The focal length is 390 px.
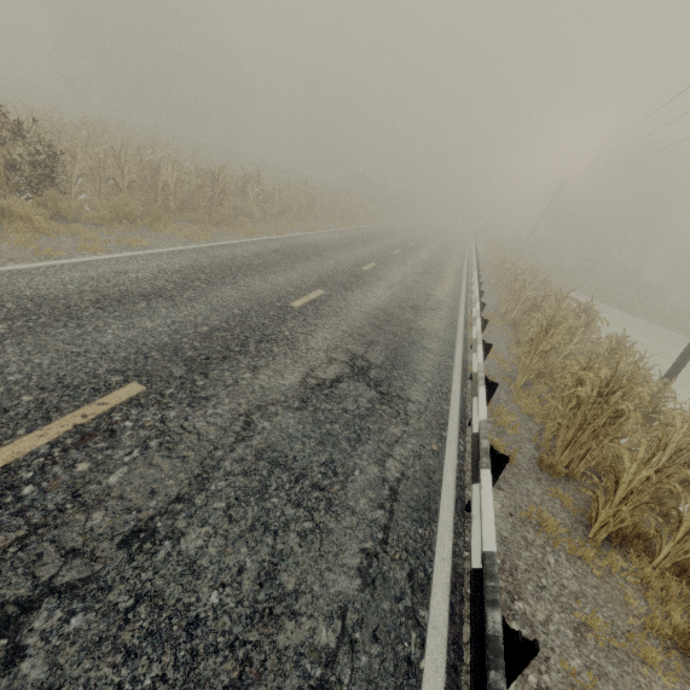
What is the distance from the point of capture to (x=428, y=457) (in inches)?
195

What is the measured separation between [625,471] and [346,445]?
3297 millimetres

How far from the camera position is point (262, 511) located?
341 cm

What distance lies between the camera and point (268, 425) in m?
4.44

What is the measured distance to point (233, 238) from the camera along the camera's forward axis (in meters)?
12.8

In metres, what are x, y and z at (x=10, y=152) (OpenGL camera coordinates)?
(-7.48, 4.31, -8.82)

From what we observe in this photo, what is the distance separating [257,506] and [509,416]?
516 cm

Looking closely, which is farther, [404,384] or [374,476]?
[404,384]

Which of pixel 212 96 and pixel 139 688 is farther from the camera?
pixel 212 96

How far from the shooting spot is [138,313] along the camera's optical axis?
5.86m

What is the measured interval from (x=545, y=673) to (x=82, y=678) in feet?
10.9

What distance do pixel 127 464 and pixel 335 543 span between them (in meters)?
1.92

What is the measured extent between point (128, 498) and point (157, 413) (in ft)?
3.56

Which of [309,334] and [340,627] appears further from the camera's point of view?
[309,334]

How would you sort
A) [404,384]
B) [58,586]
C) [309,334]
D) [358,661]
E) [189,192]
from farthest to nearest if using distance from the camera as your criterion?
[189,192] > [309,334] > [404,384] > [358,661] > [58,586]

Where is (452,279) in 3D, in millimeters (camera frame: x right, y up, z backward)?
(4980, 3007, -17670)

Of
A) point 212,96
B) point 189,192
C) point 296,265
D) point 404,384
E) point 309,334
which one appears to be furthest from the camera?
point 212,96

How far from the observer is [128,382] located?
14.3 feet

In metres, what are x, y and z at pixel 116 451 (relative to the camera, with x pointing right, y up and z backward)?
(-2.02, -0.94, -3.49)

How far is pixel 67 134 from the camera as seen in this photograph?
13.6m
